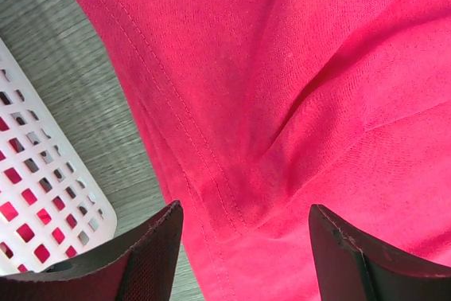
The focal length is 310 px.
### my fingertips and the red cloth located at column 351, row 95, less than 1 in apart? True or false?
False

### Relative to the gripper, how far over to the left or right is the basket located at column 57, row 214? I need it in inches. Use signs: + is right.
-3.5

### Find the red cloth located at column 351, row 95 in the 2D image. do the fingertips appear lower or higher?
Lower

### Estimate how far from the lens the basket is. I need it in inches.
5.6

